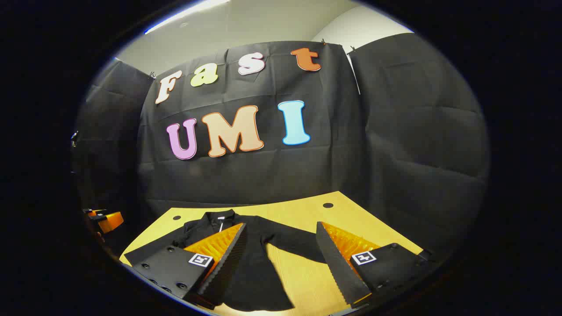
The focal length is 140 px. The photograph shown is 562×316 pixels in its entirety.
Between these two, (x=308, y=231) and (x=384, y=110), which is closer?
(x=308, y=231)

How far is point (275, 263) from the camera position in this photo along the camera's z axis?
32.1cm

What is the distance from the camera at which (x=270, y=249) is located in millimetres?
387

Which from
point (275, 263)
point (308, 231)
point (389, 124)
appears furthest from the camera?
point (389, 124)

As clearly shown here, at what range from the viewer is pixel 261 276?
0.877 ft

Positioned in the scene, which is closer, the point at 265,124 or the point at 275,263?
the point at 275,263

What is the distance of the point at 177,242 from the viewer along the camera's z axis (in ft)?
1.227

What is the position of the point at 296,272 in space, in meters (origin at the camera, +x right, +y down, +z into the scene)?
(0.046, 0.291, 0.280)

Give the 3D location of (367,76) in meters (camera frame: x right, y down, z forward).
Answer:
(0.638, -0.777, 0.665)

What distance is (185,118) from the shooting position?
0.724m

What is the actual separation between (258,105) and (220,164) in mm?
440

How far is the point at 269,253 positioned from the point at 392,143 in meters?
0.939

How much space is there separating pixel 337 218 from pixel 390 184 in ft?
1.822

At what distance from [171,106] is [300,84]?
0.881m

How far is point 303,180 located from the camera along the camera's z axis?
2.718 ft

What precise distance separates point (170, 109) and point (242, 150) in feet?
2.201

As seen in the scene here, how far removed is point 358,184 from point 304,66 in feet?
3.244

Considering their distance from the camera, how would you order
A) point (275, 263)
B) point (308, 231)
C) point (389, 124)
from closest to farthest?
point (275, 263), point (308, 231), point (389, 124)

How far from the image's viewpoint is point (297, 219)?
1.820ft

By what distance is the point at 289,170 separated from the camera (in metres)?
0.812

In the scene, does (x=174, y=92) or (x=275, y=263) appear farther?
(x=174, y=92)

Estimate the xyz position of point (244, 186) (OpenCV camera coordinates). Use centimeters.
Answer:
(-20.1, 10.0, 82.7)

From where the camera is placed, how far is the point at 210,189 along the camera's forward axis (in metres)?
0.833
